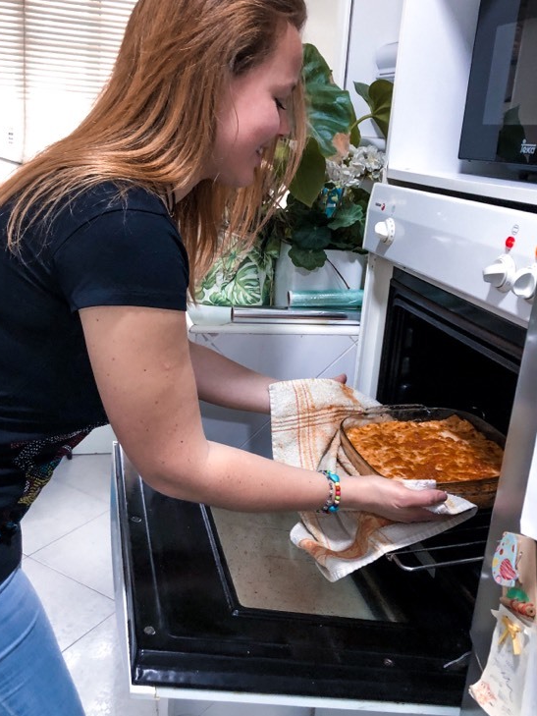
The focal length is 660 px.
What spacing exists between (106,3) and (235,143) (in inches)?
99.2

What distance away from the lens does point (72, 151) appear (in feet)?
2.40

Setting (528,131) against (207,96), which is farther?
(528,131)

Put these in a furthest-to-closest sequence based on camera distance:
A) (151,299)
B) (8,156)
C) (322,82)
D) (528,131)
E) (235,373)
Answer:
(8,156), (322,82), (235,373), (528,131), (151,299)

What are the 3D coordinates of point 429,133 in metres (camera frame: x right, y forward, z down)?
(0.27, 1.09, -0.38)

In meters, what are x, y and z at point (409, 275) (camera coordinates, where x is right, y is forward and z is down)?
(0.22, 1.04, -0.13)

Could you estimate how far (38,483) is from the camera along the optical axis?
33.1 inches

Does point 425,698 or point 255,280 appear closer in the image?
point 425,698

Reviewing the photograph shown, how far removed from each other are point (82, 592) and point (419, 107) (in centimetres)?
164

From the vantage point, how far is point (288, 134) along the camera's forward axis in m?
0.93

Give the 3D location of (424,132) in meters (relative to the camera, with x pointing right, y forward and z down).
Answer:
(0.26, 1.09, -0.38)

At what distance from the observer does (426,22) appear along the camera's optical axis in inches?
40.8

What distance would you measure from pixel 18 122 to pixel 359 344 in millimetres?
2299

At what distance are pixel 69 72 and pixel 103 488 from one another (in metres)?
1.81

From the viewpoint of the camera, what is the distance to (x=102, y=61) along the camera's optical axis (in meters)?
2.90

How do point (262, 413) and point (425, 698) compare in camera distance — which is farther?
point (262, 413)

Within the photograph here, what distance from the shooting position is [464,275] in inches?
32.7

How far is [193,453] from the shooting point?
73cm

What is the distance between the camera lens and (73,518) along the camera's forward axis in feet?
7.66

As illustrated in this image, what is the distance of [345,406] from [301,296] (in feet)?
1.55

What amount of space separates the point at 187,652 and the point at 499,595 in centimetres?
33

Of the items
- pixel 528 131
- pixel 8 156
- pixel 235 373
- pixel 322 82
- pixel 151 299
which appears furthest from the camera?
pixel 8 156

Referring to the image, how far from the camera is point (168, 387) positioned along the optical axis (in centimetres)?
68
